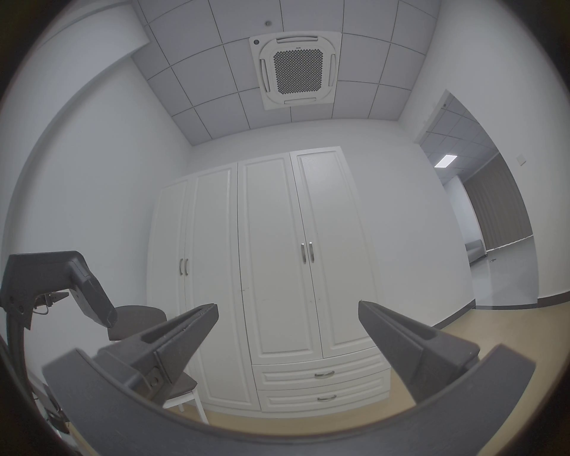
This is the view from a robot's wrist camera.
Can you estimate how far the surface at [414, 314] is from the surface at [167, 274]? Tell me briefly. approx 2144 millimeters
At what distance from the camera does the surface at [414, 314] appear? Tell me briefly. 1101 millimeters or so.
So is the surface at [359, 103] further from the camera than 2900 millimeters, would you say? no
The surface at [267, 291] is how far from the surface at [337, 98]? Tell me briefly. Just about 2376 millimeters.
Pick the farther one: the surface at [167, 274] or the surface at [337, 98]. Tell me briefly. The surface at [337, 98] is further away.
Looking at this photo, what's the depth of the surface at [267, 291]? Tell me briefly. Approximately 807 millimeters.
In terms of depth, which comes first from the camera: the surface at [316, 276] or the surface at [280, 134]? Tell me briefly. The surface at [316, 276] is nearer the lens.
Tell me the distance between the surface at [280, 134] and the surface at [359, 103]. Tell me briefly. Somewhere around 1242 millimeters.
